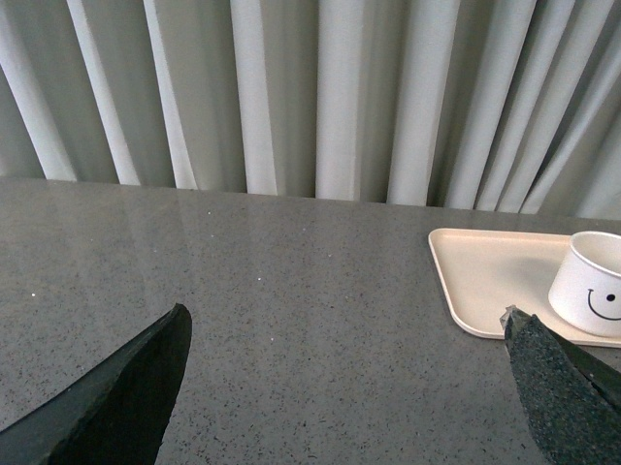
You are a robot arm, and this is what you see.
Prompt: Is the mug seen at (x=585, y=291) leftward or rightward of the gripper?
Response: Right

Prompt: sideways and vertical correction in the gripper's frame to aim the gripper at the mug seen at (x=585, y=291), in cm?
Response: Right 28.1 cm, down 18.0 cm

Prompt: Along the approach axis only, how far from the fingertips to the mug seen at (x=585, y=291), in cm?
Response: 24.3 cm

